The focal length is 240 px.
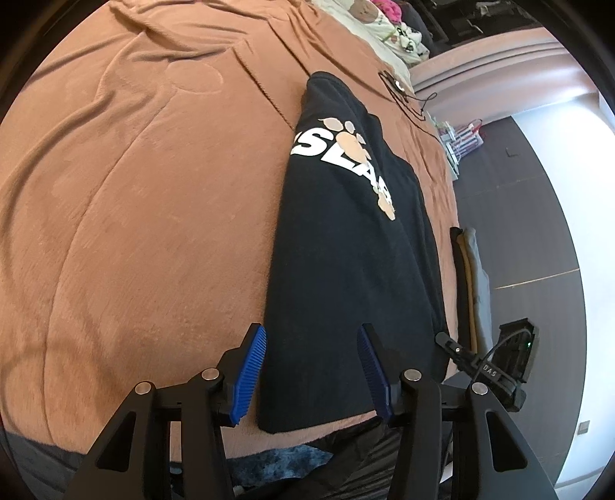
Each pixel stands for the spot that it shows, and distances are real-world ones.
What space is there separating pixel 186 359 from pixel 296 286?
0.265 ft

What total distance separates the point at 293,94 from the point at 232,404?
0.944 feet

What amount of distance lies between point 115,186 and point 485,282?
2.457 feet

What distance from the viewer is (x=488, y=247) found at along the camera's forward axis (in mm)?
1183

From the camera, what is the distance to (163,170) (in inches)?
4.53

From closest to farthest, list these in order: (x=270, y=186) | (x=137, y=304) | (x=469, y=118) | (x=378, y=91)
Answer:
(x=137, y=304), (x=270, y=186), (x=378, y=91), (x=469, y=118)

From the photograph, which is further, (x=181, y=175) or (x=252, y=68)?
(x=252, y=68)

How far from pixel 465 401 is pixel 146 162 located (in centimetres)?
19.5

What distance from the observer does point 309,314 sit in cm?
15.3

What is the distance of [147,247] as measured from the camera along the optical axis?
10.3 centimetres

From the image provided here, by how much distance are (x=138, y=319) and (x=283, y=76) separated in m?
0.291

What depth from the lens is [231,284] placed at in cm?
13.3

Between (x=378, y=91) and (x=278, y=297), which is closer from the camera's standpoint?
(x=278, y=297)

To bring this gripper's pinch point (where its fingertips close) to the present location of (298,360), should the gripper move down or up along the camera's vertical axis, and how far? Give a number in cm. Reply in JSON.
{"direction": "down", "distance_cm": 2.7}

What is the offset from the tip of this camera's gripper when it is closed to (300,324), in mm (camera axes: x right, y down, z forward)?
(-6, 3, 17)

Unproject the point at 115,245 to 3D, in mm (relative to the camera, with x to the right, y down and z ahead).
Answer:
(-100, -10, 91)

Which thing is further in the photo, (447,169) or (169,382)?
(447,169)

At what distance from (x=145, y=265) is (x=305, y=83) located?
29.5 cm

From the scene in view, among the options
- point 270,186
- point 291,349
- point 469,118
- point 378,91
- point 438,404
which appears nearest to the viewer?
point 438,404

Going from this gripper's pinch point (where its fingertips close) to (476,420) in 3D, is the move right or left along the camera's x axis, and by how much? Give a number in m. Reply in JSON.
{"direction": "right", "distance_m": 0.052}

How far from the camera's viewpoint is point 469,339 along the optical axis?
415 mm

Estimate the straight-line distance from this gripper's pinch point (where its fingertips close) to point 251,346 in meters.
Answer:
0.044

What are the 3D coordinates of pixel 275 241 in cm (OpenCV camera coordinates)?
(-2.4, -1.6, 15.9)

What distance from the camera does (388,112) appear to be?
456 millimetres

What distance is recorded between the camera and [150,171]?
0.357 feet

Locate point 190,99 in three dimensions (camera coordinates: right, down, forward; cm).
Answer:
(-9.2, -12.8, 13.2)

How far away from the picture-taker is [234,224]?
14.3cm
